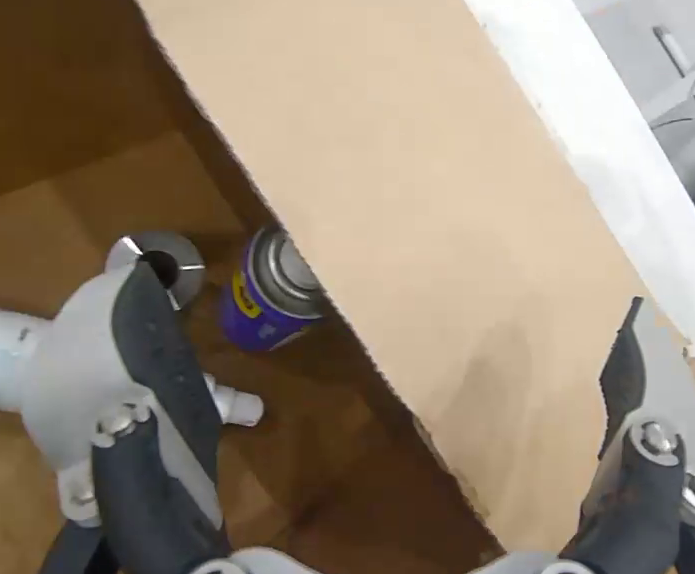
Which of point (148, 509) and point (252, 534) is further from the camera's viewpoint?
point (252, 534)

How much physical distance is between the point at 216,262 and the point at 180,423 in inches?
7.52

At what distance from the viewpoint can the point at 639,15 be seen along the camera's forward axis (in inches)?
76.55

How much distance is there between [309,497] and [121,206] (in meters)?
0.188

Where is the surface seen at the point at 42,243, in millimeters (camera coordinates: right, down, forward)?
(-150, -22, 244)

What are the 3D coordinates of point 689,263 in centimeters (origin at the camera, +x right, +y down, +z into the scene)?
(36.5, -2.5, 47.5)

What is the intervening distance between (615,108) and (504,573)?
560mm

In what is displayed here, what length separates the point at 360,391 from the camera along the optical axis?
293mm

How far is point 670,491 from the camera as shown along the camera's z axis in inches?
2.81

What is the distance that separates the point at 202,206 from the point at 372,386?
0.147 meters

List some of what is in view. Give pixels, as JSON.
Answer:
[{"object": "blue spray can", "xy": [271, 299]}, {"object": "small metal cylinder", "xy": [160, 256]}]

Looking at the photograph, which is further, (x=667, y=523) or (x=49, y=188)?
(x=49, y=188)

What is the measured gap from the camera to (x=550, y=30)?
1.580 feet

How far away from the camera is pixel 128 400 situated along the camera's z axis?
0.281ft

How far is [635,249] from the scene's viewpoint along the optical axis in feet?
1.454

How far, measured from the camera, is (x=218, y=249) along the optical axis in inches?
10.97

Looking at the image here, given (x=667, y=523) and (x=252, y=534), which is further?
(x=252, y=534)

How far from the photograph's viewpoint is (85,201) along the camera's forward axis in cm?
25.6
